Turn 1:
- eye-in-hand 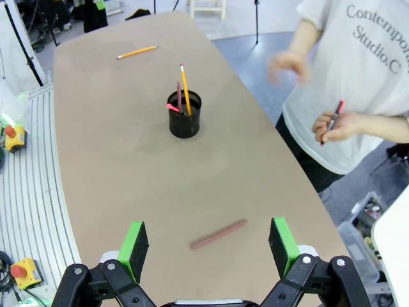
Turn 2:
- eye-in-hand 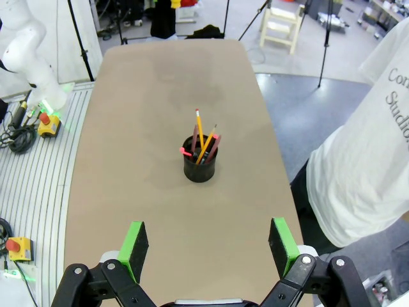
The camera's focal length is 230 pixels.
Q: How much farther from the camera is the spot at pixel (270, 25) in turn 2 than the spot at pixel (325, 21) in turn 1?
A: 1928 millimeters
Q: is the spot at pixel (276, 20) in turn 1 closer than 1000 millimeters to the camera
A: Nope
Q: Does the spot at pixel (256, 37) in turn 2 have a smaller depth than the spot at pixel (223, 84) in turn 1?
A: Nope
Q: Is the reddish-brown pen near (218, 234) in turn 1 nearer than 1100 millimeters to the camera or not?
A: Yep
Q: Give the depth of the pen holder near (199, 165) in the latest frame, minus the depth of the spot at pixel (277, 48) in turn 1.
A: -1799 millimeters
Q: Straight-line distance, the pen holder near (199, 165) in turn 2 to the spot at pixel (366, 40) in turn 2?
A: 4544 millimeters
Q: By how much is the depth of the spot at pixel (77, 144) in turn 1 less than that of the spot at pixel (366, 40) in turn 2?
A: 2522 millimeters
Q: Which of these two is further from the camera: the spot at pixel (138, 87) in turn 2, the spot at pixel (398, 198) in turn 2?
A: The spot at pixel (138, 87) in turn 2
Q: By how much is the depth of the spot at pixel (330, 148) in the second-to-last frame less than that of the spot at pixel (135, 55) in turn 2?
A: 199 millimeters
